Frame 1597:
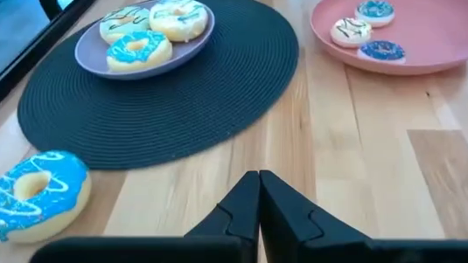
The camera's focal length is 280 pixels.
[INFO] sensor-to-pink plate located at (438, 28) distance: 35.1 cm
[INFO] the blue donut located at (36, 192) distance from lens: 25.1 cm
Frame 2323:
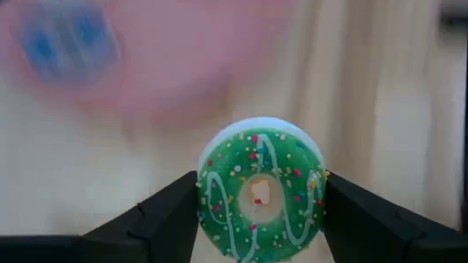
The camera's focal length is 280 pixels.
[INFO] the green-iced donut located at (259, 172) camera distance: 11.4 cm
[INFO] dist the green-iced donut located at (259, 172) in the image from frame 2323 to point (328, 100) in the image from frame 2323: 7.8 cm
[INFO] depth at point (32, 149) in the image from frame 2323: 17.4 cm
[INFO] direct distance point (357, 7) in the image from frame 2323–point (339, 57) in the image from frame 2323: 3.6 cm
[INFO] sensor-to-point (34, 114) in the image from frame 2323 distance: 17.9 cm
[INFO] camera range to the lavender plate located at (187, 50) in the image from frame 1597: 37.9 cm
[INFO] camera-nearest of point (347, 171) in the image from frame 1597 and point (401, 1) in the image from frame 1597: Point (347, 171) in the image from frame 1597
